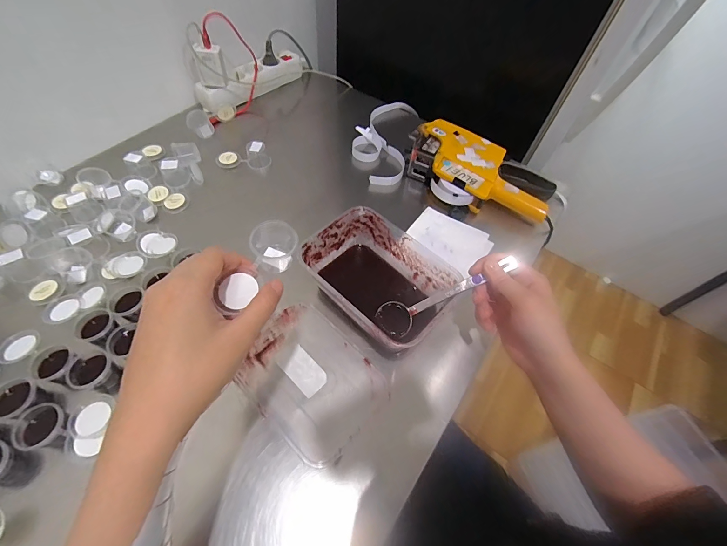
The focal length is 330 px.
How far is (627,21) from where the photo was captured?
0.453m

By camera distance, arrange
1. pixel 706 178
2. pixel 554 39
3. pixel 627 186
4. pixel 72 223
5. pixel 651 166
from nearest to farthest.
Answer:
pixel 72 223 < pixel 554 39 < pixel 706 178 < pixel 651 166 < pixel 627 186

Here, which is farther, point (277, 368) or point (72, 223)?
point (72, 223)

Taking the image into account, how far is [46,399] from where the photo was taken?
0.337 meters

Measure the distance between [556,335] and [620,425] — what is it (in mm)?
111

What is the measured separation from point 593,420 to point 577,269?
118.6 centimetres

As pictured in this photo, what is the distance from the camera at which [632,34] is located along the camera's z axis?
1.507 feet

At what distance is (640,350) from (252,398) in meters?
1.379

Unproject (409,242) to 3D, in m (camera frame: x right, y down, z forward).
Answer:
(0.055, -0.036, 0.392)

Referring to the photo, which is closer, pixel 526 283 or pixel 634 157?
pixel 526 283

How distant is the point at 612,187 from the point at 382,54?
0.965 metres

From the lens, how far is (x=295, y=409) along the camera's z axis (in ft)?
1.147

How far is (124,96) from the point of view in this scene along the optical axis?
2.162ft

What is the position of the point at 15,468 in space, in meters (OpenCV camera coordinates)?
(-0.324, 0.182, 0.307)

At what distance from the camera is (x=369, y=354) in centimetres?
38.6

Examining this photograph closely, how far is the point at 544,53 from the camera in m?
0.550

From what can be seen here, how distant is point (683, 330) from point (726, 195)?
59.0cm

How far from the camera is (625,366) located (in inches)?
43.99

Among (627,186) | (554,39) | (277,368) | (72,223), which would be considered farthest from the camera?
(627,186)

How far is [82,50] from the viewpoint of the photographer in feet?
1.989

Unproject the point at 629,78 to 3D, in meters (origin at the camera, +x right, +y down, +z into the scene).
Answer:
(0.404, -0.294, 0.498)

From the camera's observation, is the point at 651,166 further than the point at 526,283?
Yes

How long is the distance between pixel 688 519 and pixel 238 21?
1029 millimetres
